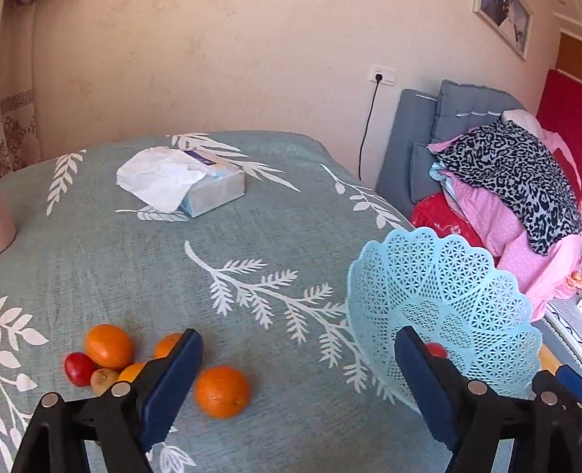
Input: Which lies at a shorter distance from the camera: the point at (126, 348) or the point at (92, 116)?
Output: The point at (126, 348).
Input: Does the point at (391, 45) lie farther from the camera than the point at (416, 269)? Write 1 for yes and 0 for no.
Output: 1
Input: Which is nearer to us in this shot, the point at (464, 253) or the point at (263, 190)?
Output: The point at (464, 253).
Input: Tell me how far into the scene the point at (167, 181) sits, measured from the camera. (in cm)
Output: 32 centimetres.
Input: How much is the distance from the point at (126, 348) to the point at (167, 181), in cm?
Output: 21 centimetres.
